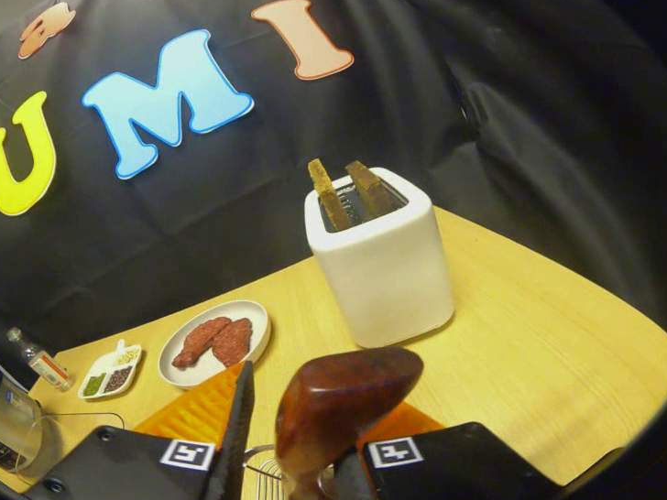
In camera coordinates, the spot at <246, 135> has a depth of 58 cm.
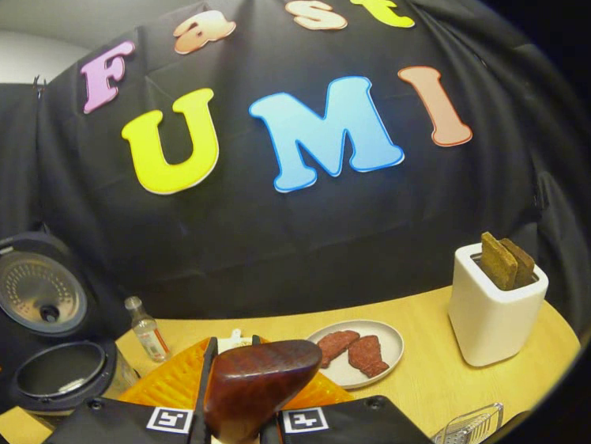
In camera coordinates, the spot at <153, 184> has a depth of 64 cm.
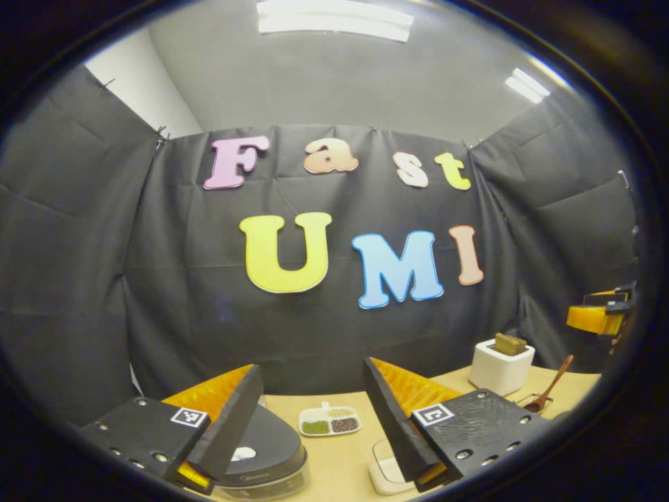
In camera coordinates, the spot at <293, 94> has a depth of 183 cm.
